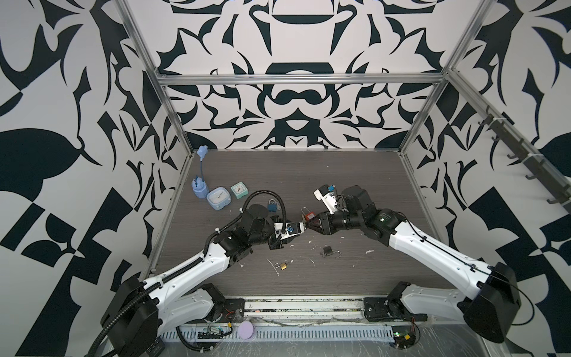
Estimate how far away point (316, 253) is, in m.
0.884
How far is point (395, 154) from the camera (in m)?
1.253
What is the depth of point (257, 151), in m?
1.269
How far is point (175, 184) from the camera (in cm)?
115.3
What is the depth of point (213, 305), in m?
0.631
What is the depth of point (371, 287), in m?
0.810
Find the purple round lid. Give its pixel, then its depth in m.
(245, 327), 0.645 m
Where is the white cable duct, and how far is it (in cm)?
(171, 334), 71.2 cm
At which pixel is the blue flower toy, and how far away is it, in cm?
(200, 189), 99.9 cm
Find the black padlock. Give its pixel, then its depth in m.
(328, 250), 0.885 m
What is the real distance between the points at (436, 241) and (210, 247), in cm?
52.0
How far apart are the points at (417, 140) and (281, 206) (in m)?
0.944
